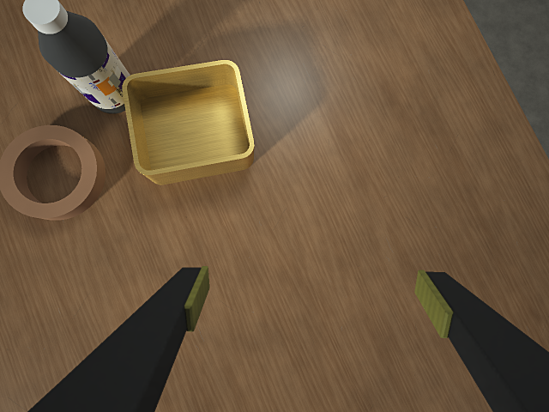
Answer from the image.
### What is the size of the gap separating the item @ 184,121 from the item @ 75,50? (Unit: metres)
Approximately 0.006 m

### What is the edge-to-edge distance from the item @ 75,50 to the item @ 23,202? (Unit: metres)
Approximately 0.040 m

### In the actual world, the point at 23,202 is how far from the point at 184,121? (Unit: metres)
Approximately 0.205 m

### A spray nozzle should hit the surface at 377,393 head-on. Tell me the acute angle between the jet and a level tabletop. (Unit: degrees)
Approximately 90 deg

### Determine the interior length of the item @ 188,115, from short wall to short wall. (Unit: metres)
Approximately 0.123 m

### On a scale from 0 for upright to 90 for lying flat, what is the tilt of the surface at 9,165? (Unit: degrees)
Approximately 89 deg

